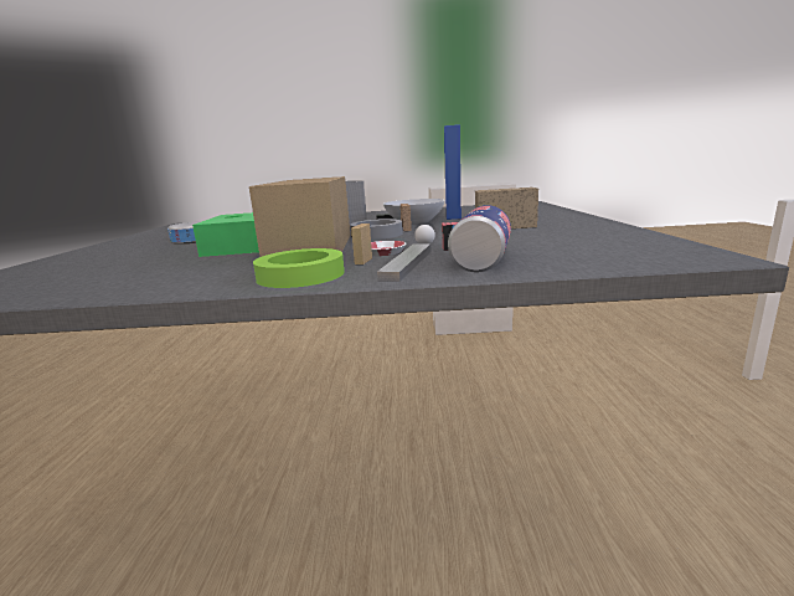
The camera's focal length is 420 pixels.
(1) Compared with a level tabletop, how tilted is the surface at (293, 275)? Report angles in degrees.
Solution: 90 deg.
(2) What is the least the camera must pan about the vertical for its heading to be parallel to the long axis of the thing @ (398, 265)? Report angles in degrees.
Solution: 18 deg.
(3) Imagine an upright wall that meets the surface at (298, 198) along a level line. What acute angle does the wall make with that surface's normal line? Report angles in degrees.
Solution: 90 deg.
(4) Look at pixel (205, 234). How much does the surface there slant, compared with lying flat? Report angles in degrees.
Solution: 90 deg.
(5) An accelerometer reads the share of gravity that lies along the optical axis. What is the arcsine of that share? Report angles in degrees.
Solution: 18 deg.
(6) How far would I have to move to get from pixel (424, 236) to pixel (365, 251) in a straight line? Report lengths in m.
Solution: 0.13m.
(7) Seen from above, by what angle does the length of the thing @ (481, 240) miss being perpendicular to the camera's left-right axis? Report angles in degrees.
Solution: 19 deg.
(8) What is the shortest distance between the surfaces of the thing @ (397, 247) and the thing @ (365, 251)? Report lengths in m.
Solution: 0.01m.
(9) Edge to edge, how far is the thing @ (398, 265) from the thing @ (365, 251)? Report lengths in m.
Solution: 0.05m.
